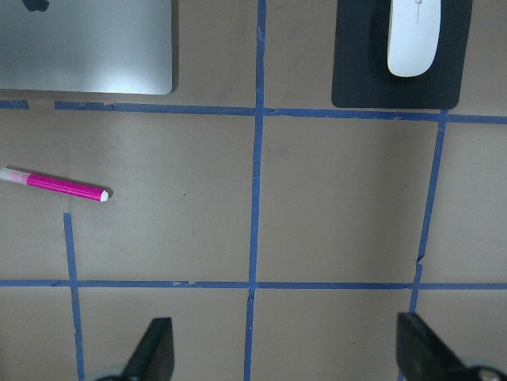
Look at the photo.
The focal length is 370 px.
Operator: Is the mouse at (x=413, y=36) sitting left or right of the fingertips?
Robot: right
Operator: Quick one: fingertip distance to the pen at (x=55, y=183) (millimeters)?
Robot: 408
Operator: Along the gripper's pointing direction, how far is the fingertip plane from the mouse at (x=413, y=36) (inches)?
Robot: 11.3
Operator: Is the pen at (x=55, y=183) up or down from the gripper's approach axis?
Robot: up
